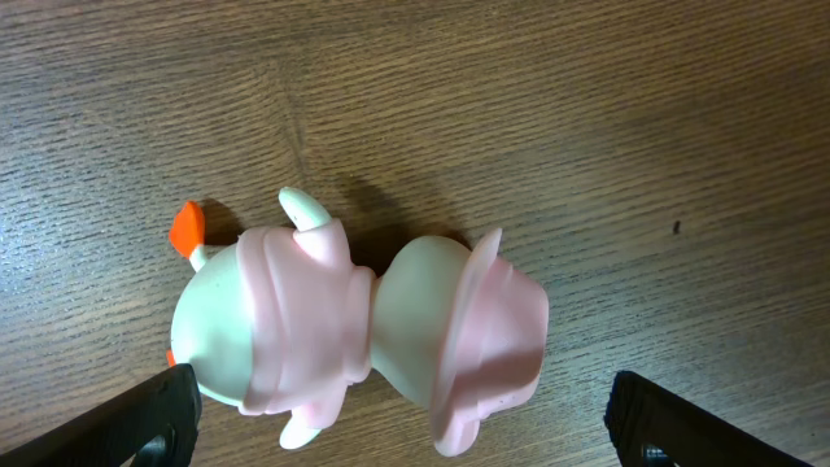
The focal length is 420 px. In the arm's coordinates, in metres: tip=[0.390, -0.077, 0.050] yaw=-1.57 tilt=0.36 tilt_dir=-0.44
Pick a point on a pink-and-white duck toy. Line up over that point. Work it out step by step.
Pink-and-white duck toy: at (350, 339)
Where the gripper would land: (401, 358)
Gap right in the picture ≈ -0.013 m
Gap up in the picture ≈ 0.003 m
Picture right, in the arm's axes = (cos(yaw), sin(yaw)) = (cos(-1.57), sin(-1.57)) = (0.001, -1.000)
Picture up, in the arm's axes = (-sin(yaw), cos(yaw)) = (1.000, 0.001)
Move = gap right × picture right + gap up × picture up = -0.013 × (0.001, -1.000) + 0.003 × (1.000, 0.001) = (0.003, 0.013) m
Target = tip + move = (0.390, -0.077) + (0.003, 0.013) = (0.393, -0.064) m
Distance to move = √(0.003² + 0.013²) = 0.013 m
Already lined up (within 0.02 m)? 0.013 < 0.02, so yes
